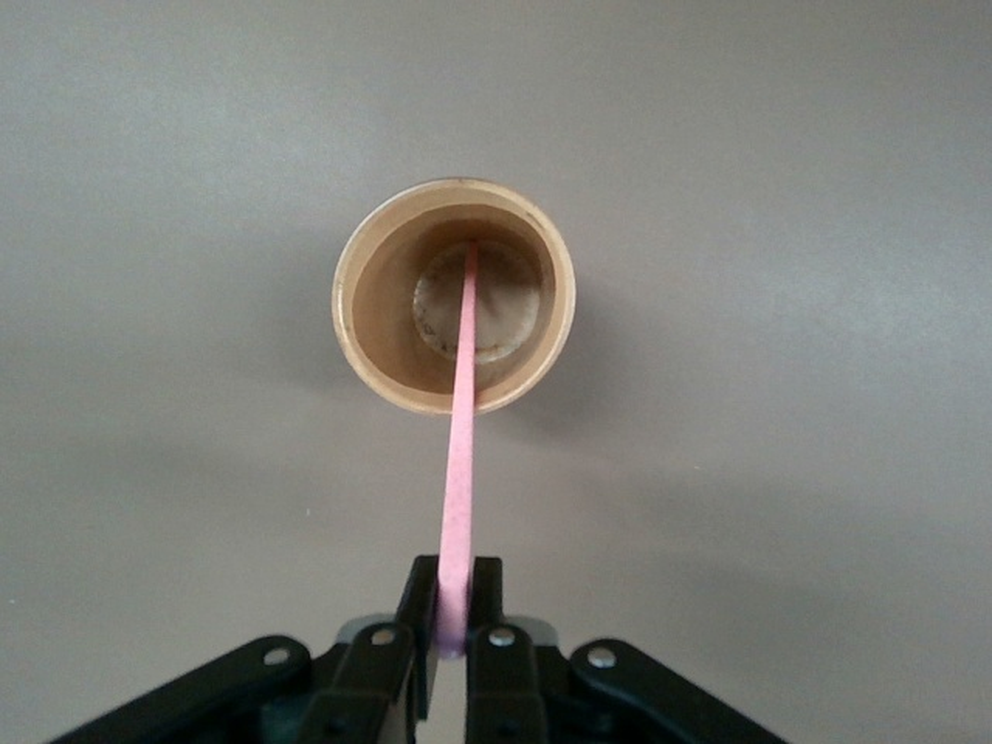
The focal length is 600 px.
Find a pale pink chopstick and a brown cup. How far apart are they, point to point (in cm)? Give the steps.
Pale pink chopstick: at (456, 523), depth ≈ 15.7 cm
Brown cup: at (394, 303), depth ≈ 27.1 cm
Difference in the image plane ≈ 8.0 cm
Depth difference = 27.1 - 15.7 = 11.4 cm
Total distance = √(difference in the image plane² + depth difference²) = √(8.0² + 11.4²) = 13.9 cm
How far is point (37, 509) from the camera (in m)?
0.345
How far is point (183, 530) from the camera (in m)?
0.345
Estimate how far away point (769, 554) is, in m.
0.339
